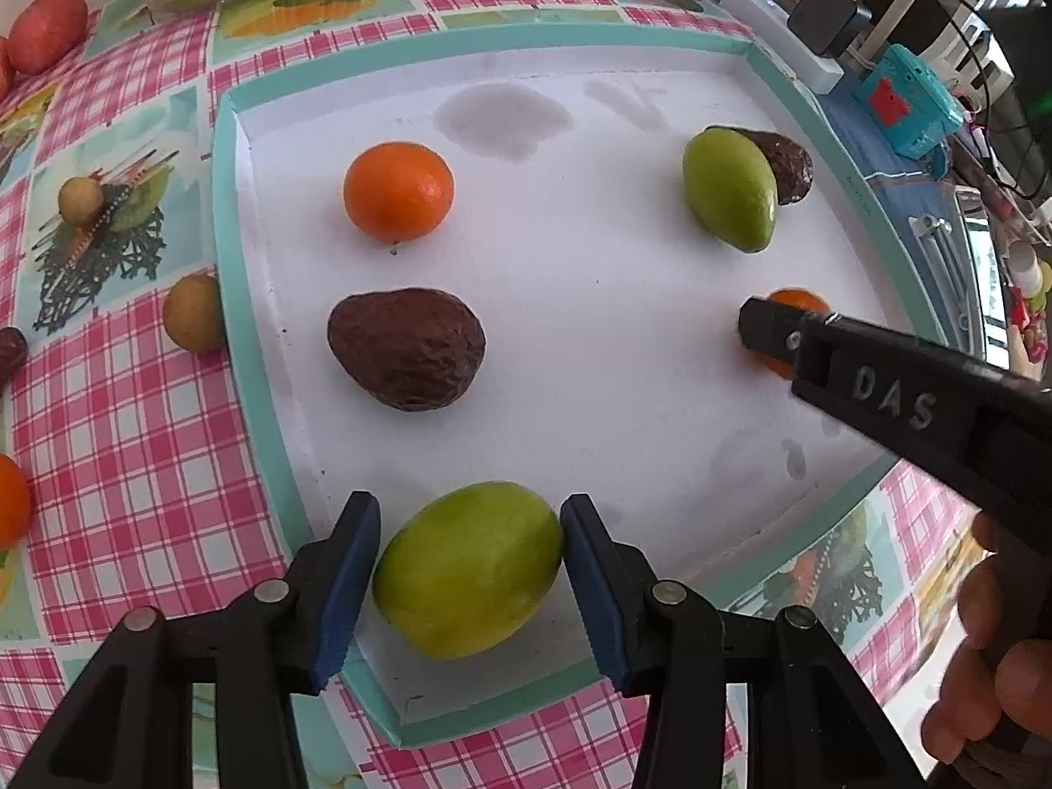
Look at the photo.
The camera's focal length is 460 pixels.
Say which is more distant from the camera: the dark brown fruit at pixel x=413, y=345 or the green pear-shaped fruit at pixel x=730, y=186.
The green pear-shaped fruit.
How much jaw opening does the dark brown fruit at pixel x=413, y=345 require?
0.041 metres.
